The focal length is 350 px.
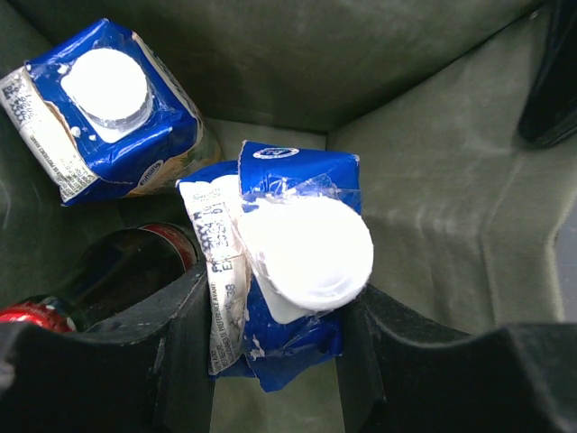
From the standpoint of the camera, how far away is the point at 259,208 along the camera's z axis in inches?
4.01

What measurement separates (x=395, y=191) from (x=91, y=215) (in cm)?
20.5

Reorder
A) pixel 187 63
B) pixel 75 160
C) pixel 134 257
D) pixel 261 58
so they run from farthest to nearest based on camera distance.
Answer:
pixel 187 63
pixel 261 58
pixel 134 257
pixel 75 160

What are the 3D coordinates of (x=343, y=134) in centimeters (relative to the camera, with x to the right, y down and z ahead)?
(5.6, -7.7, 32.4)

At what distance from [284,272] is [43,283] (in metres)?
0.149

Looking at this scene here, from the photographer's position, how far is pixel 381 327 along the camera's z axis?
7.5 centimetres

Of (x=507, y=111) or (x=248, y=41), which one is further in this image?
(x=248, y=41)

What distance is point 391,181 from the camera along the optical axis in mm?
227

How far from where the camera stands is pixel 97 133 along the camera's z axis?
0.152 metres

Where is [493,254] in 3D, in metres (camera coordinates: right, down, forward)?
(0.088, 0.015, 0.146)

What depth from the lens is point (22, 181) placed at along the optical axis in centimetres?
16.0

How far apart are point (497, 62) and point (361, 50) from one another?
0.226ft

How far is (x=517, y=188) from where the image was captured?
0.142 m

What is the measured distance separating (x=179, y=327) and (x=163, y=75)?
141 millimetres

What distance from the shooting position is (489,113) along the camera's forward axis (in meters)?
0.165

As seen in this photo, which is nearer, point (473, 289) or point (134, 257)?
point (473, 289)

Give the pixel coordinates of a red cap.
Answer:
(36, 315)

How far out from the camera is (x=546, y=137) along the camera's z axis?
0.131m
